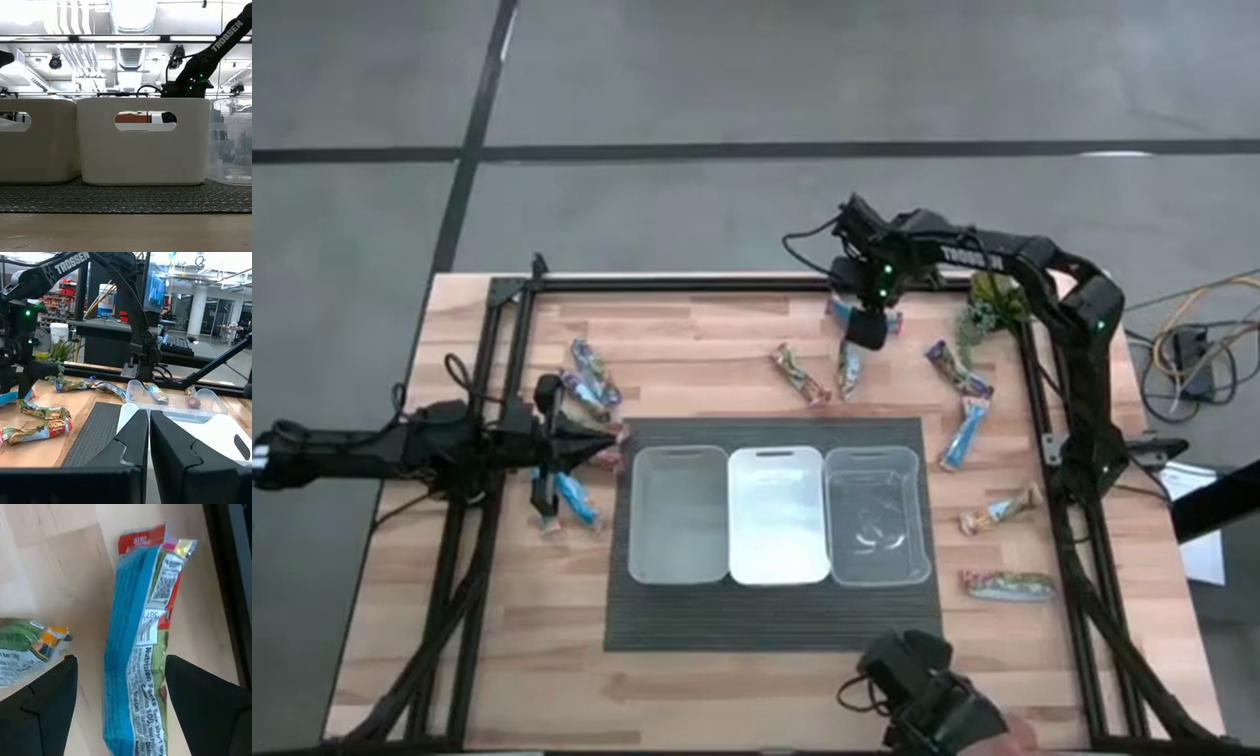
lateral and vertical TCP move to the blue bar @ column 135, row 650 (centimetres; use signs: + is right and up):
[0, 1]
